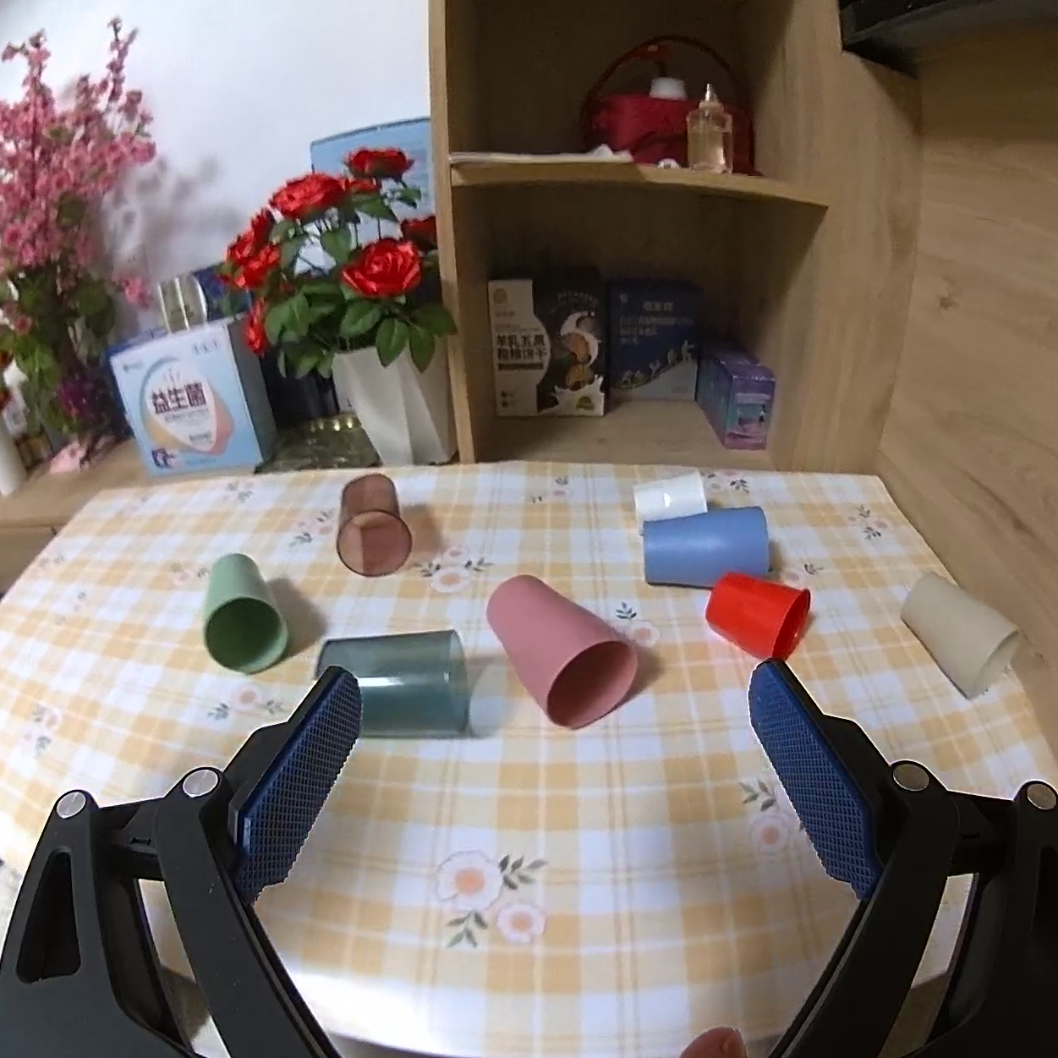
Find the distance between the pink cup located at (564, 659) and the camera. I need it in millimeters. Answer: 302 mm
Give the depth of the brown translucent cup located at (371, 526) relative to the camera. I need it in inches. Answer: 17.6 in
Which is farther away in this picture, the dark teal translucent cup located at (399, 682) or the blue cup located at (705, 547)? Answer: The blue cup
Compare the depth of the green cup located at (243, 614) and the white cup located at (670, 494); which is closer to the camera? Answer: The green cup
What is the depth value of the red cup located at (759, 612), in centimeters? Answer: 35.3 cm
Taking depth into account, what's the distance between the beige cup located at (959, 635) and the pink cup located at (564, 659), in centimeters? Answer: 31.8 cm
